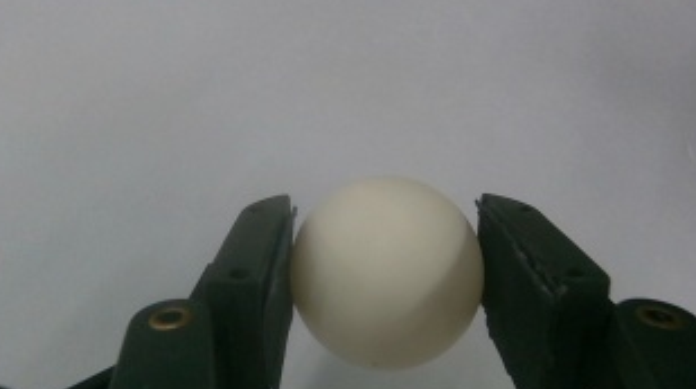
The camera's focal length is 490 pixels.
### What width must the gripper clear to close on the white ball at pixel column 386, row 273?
3.5 cm

